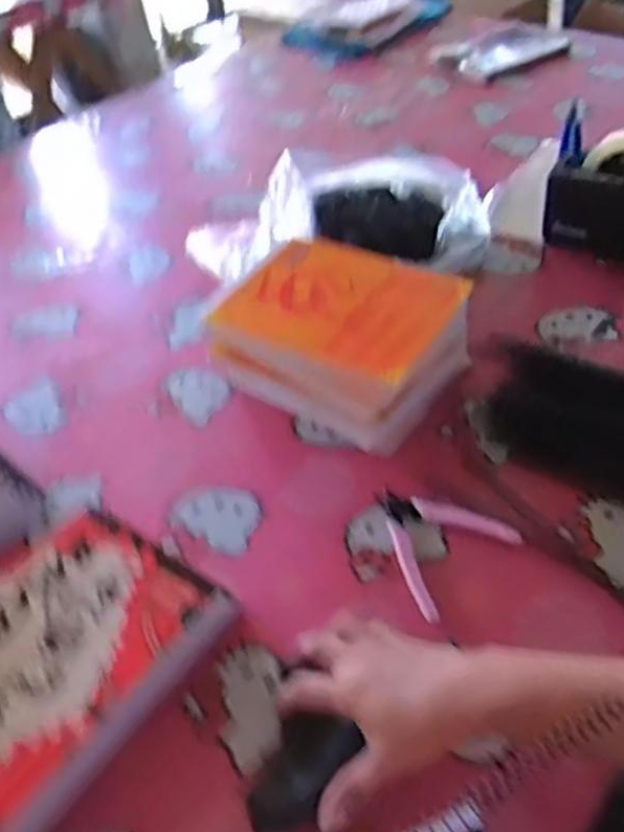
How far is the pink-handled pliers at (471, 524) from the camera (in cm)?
58.7
